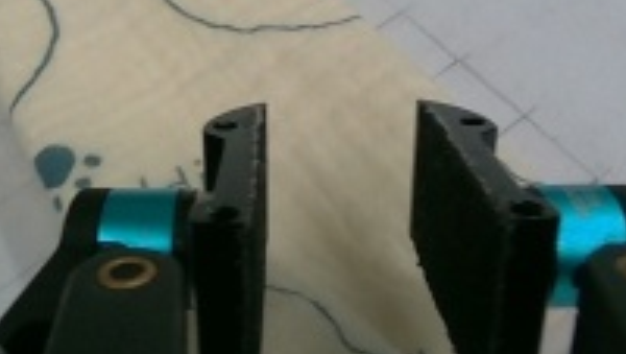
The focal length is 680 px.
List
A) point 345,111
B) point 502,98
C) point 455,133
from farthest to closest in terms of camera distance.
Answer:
point 502,98 → point 345,111 → point 455,133

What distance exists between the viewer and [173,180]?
122 mm

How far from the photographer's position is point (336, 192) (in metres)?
0.112

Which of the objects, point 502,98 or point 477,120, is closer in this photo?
point 477,120

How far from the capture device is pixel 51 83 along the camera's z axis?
143 mm

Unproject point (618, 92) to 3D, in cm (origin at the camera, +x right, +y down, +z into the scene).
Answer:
(6.4, -1.8, 14.7)

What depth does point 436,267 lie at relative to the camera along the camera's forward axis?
0.299 ft

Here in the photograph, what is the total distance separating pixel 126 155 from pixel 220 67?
0.083 feet

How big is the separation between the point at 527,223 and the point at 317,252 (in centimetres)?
4.1

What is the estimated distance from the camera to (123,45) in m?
0.144

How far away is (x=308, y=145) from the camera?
119 mm

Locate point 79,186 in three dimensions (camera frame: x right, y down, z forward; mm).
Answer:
(-44, 2, 125)

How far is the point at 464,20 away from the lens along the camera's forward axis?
0.525ft

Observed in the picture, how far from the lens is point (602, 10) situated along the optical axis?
0.158 meters

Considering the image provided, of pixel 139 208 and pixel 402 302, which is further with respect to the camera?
pixel 402 302

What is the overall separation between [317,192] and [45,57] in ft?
0.250

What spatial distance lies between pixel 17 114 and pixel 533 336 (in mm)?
113

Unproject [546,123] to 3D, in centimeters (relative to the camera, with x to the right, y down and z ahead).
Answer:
(4.9, -1.1, 14.6)

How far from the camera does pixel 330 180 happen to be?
0.373ft

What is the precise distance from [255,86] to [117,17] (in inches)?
1.72

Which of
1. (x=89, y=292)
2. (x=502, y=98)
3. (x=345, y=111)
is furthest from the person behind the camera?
(x=502, y=98)

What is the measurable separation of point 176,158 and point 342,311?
0.044 metres

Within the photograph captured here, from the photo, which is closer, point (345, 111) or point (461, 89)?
point (345, 111)
